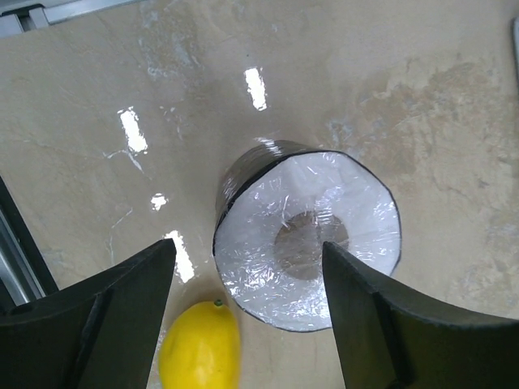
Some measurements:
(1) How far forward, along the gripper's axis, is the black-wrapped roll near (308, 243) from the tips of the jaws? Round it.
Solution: Looks like 0.01 metres.
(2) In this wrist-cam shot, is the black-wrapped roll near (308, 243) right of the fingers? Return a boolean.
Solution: True
